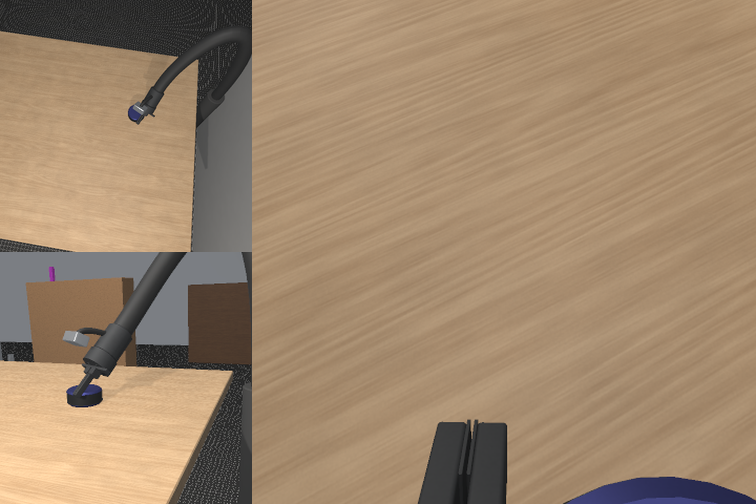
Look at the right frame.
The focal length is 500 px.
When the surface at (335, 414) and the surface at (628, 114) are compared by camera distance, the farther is the surface at (628, 114).
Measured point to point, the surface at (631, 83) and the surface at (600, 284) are 3.6in apart.
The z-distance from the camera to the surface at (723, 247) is 6.4in.
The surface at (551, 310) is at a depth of 6.1in.
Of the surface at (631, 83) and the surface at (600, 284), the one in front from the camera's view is the surface at (600, 284).
